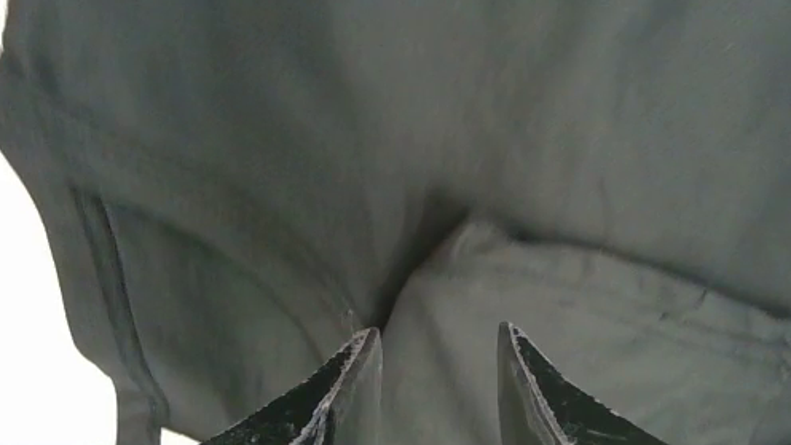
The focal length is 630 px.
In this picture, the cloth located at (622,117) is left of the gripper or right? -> From what I can see, right.
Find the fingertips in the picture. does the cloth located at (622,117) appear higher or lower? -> The cloth located at (622,117) is higher in the picture.
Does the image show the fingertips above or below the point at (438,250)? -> In the image, the fingertips are below the point at (438,250).
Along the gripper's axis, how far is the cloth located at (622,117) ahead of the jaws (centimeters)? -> Close to 5.3 cm.
